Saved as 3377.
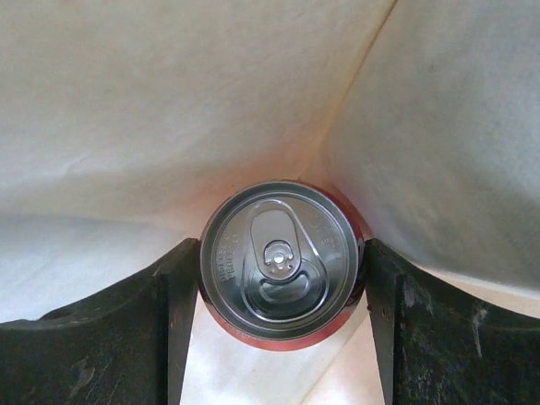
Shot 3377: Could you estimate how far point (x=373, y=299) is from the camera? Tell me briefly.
Approximately 12.7 centimetres.
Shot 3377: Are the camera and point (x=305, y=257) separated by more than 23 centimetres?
nope
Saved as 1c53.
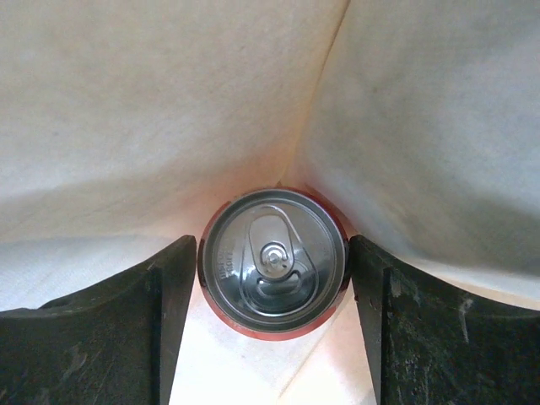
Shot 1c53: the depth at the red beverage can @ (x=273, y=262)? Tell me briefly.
I'd estimate 14.0 centimetres.
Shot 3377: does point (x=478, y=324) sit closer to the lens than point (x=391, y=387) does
yep
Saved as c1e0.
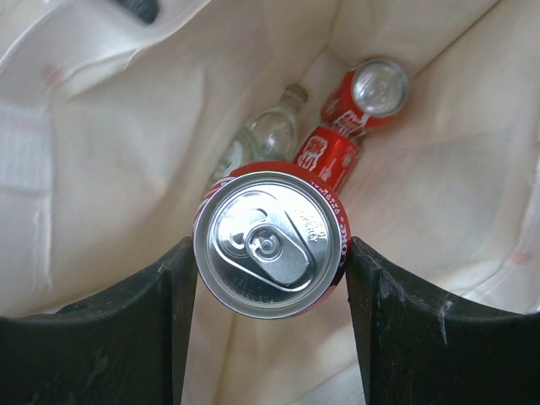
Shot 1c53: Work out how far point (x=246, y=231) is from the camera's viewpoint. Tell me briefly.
That's 14.3 centimetres.
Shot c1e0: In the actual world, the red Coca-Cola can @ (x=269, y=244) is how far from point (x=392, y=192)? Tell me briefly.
Roughly 22.3 centimetres.
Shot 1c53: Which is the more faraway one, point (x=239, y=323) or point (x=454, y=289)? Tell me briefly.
I think point (x=239, y=323).
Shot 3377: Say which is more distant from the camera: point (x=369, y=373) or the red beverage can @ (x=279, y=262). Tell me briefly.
Point (x=369, y=373) is the more distant one.
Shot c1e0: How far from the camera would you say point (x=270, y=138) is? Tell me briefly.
About 35.5 centimetres from the camera.
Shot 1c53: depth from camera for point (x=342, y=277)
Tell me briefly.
The depth is 14.0 centimetres.
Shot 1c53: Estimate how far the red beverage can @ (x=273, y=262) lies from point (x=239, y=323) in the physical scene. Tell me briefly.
It comes to 2.9 centimetres.
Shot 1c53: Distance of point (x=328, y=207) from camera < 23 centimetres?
yep
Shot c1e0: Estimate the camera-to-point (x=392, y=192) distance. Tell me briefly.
31.1 centimetres, roughly.
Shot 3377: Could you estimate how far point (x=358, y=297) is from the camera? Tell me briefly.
The depth is 12.4 centimetres.
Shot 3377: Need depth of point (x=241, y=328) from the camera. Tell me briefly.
The depth is 12.1 centimetres.
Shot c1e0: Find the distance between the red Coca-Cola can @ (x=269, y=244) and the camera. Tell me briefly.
It's roughly 12.0 centimetres from the lens.
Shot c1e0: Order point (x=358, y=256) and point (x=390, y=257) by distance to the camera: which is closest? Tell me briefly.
Point (x=358, y=256) is the nearer one.
